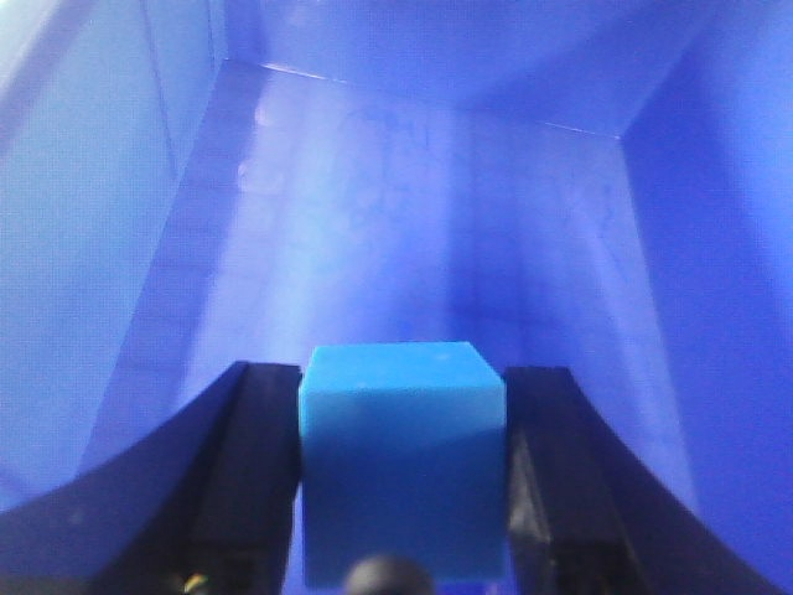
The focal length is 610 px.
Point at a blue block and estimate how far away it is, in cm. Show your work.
Location: (403, 418)
Opposite edges: (302, 467), (503, 459)
Size in the image = sqrt((503 - 302)**2 + (467 - 459)**2) = 201 px
Physical size ~ 3.3 cm
Depth = focal length * physical size / size in the image = 610 * 3.3 / 201 = 10.0 cm
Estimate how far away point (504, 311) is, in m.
0.37
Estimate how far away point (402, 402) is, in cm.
9.8
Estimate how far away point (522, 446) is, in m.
0.09
